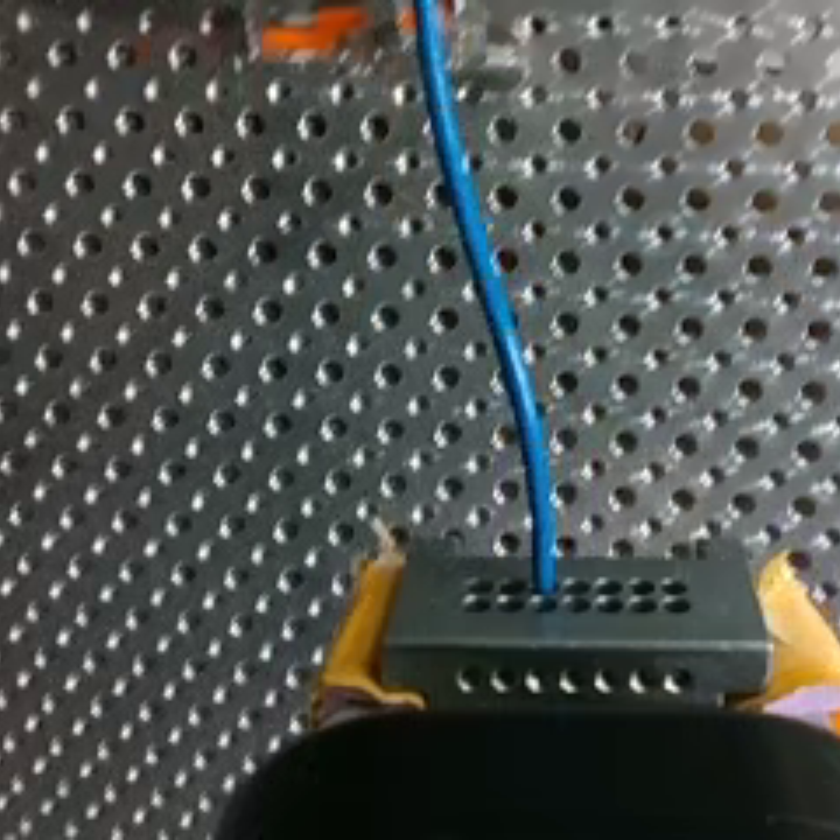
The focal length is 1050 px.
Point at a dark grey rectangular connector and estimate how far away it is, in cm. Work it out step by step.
Position in the image: (645, 635)
Endpoints: (390, 626), (764, 626)
Apparent span = 764 - 390 = 374 px
Physical span: about 4.3 cm
Depth = focal length * physical span / apparent span = 1050 * 4.3 / 374 = 12.1 cm
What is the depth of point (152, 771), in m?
0.420
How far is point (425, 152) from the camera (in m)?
0.329
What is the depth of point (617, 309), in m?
0.338
